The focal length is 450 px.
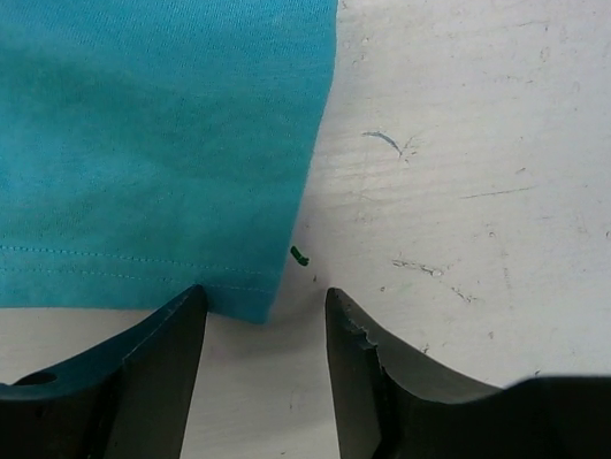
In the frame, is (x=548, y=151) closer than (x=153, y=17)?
No

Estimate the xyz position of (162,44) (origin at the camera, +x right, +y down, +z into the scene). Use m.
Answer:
(-0.037, -0.047, 0.115)

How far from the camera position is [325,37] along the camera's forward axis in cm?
12.2

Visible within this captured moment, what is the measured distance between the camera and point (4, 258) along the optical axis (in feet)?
0.42

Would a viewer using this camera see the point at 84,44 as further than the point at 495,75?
No

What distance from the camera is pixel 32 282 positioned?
0.433ft

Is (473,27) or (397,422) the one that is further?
(473,27)

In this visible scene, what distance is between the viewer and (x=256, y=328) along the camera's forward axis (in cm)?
15.6

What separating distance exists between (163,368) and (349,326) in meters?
0.04

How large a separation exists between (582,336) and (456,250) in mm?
71

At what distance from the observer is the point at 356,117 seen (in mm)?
135

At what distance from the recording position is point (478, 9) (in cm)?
12.9

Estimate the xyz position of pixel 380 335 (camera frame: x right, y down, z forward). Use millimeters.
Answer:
(17, 24, 104)

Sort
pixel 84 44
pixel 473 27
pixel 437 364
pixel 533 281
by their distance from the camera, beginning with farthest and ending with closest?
pixel 533 281 → pixel 473 27 → pixel 84 44 → pixel 437 364

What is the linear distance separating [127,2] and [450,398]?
4.47 inches

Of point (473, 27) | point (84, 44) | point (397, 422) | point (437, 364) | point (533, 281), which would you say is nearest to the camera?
point (397, 422)

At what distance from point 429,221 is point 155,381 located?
0.10m

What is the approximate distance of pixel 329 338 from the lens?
0.465 ft

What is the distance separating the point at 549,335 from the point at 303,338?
97 mm

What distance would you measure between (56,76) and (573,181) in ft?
0.52

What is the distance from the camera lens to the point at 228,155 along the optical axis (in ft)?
0.43

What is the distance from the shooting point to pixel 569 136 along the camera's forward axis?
5.80 inches

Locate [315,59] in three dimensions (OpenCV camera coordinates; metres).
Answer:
(0.003, -0.045, 0.122)
